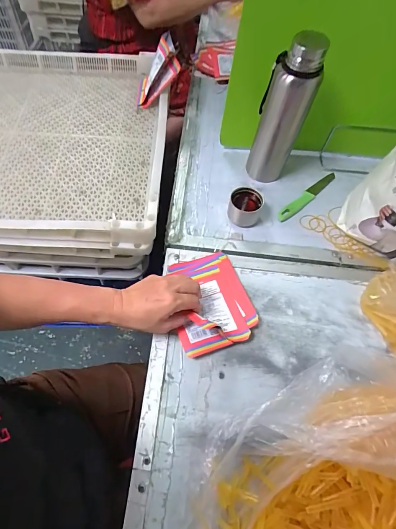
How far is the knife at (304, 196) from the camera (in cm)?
67.8
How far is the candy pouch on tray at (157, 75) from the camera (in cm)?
73.8
